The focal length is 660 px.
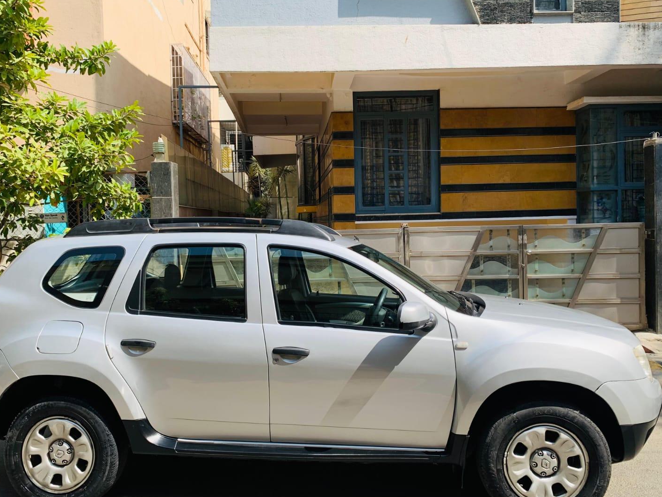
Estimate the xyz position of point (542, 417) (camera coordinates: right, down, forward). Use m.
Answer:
(1.22, 0.97, 3.83)

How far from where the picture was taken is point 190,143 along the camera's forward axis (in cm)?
1800

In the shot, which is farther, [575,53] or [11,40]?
[575,53]

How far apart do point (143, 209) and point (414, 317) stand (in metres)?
6.48

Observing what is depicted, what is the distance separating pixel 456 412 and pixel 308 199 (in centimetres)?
1377

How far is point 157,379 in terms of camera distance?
3969mm

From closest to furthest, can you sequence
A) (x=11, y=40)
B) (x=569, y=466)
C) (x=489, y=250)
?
(x=569, y=466) → (x=11, y=40) → (x=489, y=250)

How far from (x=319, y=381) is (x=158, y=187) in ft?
17.8

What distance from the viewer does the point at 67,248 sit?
426 centimetres

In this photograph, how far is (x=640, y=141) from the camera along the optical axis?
35.3ft

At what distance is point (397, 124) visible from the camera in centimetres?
1074

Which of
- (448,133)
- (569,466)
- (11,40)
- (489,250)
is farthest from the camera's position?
(448,133)

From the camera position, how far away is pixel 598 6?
9.53 metres

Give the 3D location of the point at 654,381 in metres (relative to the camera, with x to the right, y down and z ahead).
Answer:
(1.97, 0.81, 4.05)

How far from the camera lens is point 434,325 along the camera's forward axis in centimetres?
388

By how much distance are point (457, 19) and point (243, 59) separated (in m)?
3.11

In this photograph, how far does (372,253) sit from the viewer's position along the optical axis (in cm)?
445

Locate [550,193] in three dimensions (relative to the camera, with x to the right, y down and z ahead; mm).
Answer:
(3628, -907, 10909)

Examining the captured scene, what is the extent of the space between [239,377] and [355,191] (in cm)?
700

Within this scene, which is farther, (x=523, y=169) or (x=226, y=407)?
(x=523, y=169)

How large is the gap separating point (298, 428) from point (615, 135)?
28.6 feet

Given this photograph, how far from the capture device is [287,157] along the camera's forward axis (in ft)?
73.9
